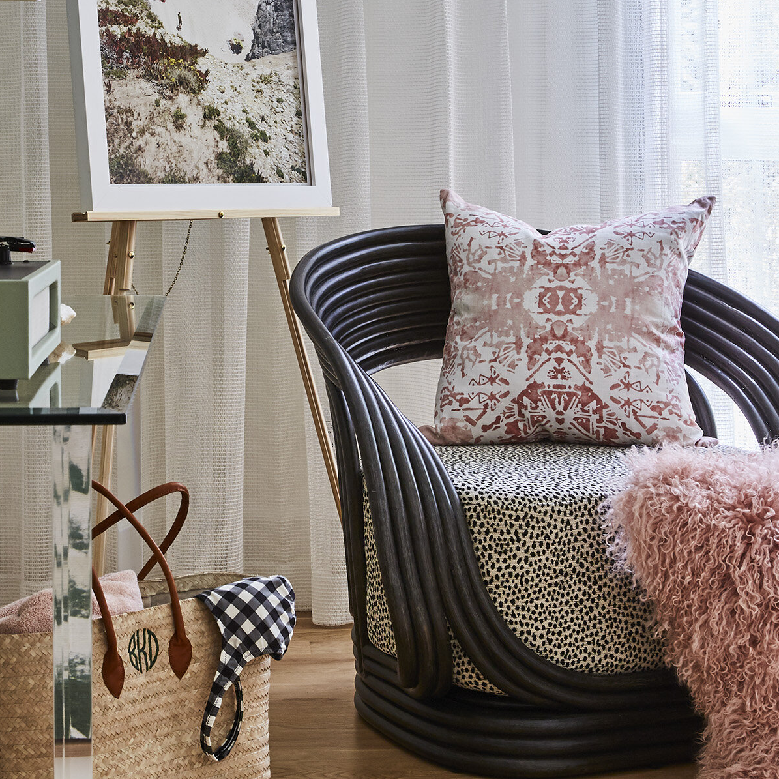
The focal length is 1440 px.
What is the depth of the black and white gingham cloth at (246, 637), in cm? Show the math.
Edge pixels: (221, 585), (223, 758)
Actual size ~ 23.8 cm
Apparent size = sqrt((223 - 221)**2 + (758 - 585)**2) = 173 px
Depth = focal length * actual size / apparent size = 1440 * 23.8 / 173 = 198.1 cm
